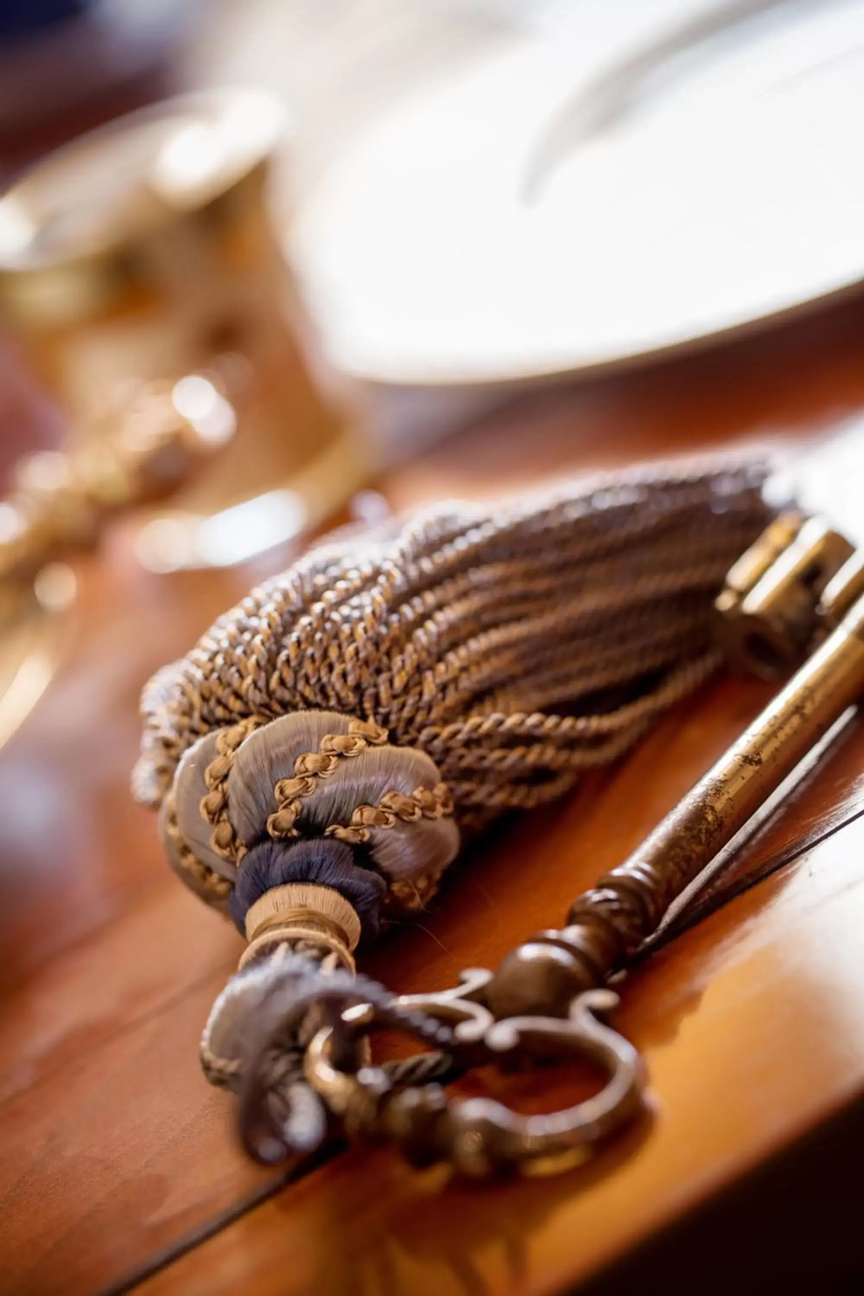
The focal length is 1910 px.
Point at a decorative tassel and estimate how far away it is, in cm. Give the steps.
Position in the image: (420, 722)
Edges: (202, 1043), (725, 458)
Span in the image = √((725 - 202)² + (1043 - 458)²) = 785 px
Actual span ≈ 11.1 cm
Depth = focal length · actual span / span in the image = 1910 · 11.1 / 785 = 27.0 cm
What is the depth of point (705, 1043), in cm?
23.3
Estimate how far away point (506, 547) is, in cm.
29.5
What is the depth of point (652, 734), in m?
0.292
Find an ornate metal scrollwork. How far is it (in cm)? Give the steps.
Position in the image: (482, 1119)
Edges: (309, 1082), (643, 1080)
Span in the image = √((643 - 309)² + (1082 - 1080)²) = 334 px
Actual span ≈ 4.0 cm
Depth = focal length · actual span / span in the image = 1910 · 4.0 / 334 = 22.9 cm
